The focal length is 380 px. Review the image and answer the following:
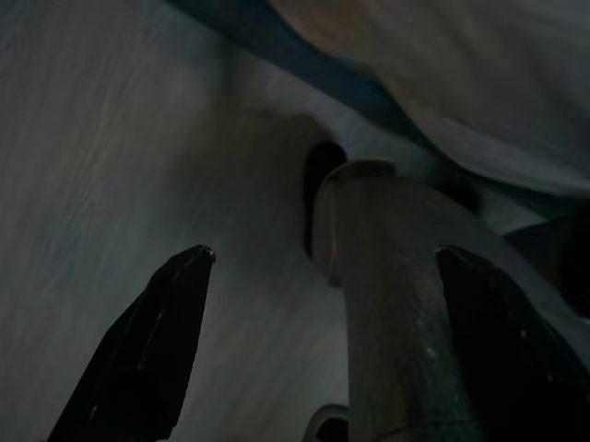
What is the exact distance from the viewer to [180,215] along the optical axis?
58.7cm

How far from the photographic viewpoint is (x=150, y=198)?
1.911ft

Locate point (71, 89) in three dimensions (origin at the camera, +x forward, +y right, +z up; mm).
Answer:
(556, -335, 193)

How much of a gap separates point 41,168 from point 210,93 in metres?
0.282

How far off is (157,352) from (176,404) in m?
0.016

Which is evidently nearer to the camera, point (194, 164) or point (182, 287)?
point (182, 287)

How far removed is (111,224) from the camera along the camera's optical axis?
58.9 centimetres

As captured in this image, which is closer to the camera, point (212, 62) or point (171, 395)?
point (171, 395)

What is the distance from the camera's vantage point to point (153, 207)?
0.584 meters

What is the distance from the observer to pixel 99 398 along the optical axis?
6.2 cm

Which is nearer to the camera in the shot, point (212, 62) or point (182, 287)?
point (182, 287)

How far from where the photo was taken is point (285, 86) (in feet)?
1.835

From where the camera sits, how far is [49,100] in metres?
0.557

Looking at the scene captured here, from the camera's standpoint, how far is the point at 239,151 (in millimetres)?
572

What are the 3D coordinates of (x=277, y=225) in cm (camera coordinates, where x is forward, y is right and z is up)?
(59.5, -3.1, -0.9)

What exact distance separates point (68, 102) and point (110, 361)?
613mm

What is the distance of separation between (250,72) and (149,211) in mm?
261

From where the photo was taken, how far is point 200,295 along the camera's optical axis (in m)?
0.100

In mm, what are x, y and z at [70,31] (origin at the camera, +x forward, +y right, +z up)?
(540, -326, 270)

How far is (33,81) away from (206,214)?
0.315 metres

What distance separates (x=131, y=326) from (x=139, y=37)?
58.3cm
